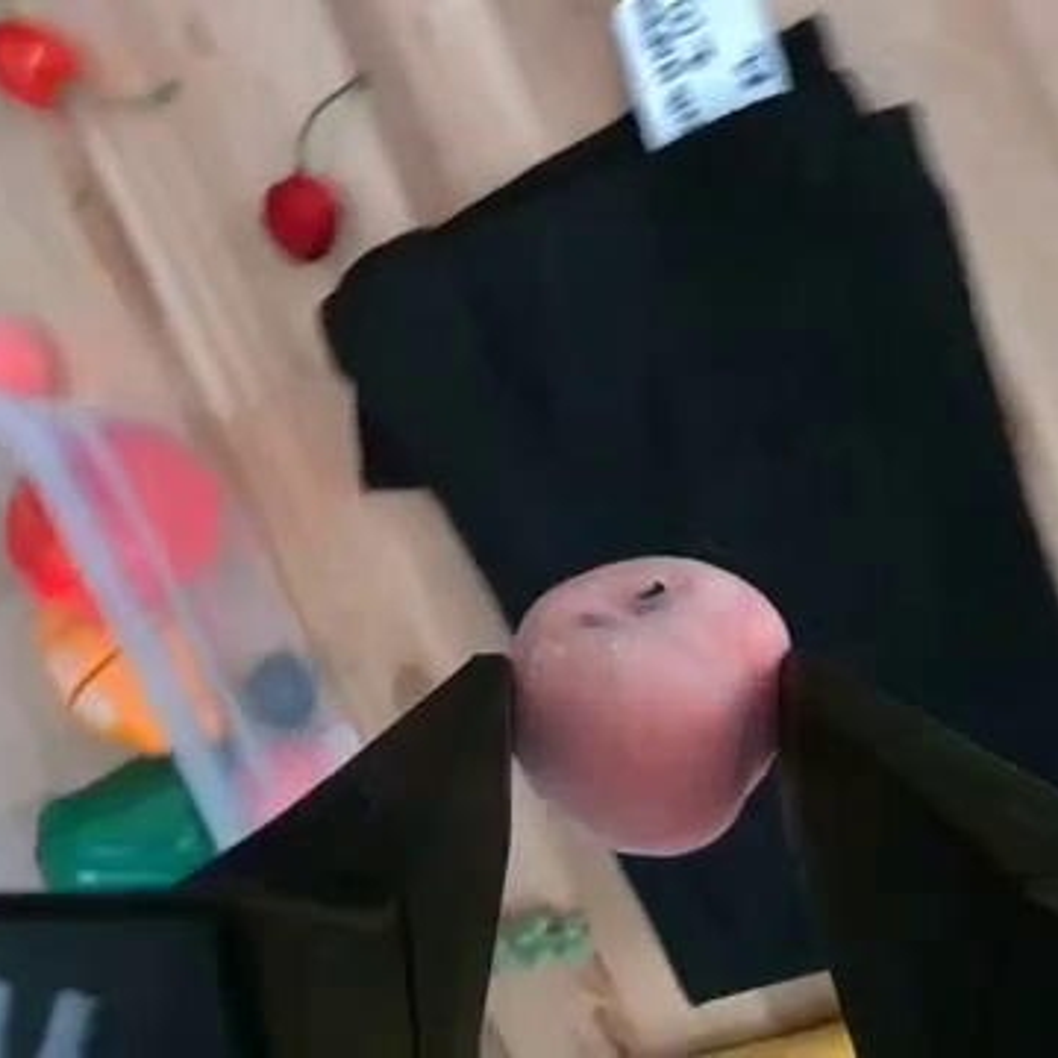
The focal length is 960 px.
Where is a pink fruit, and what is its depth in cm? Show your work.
Position in the image: (653, 636)
Endpoints: (650, 559), (650, 853)
Size in pixels = 853 − 559 = 294 px
True size ≈ 3.3 cm
Depth = focal length × true size ÷ size in pixels = 960 × 3.3 ÷ 294 = 10.8 cm
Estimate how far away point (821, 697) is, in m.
0.09
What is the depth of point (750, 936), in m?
0.29
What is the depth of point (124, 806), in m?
0.29
